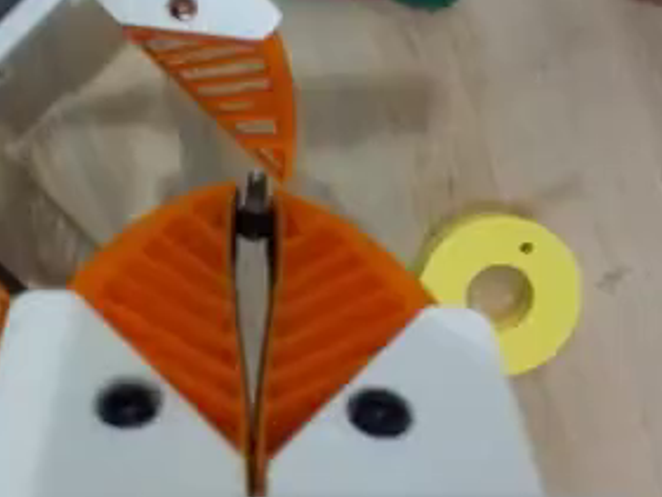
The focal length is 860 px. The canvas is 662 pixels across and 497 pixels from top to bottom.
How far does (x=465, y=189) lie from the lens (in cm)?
48.5

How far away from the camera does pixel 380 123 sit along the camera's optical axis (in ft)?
1.542

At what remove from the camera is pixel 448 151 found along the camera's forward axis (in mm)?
479

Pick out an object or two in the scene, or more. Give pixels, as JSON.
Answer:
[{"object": "thin screw", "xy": [255, 224]}]

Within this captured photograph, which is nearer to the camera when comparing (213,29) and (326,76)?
(213,29)

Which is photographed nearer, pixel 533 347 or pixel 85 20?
pixel 85 20

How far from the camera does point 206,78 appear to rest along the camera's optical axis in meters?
0.283

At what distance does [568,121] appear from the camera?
48.6cm

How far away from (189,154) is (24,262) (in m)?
0.108

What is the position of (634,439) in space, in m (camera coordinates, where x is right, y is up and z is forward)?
(0.171, -0.108, 0.529)

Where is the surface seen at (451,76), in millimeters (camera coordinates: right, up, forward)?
(64, 94, 471)

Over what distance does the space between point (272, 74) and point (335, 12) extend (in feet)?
0.611

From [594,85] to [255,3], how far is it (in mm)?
271

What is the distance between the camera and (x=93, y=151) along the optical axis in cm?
44.9

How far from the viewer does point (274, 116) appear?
291 mm

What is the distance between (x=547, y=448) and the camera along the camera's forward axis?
0.522 metres

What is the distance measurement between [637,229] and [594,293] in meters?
0.042

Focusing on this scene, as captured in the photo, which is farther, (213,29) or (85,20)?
(85,20)
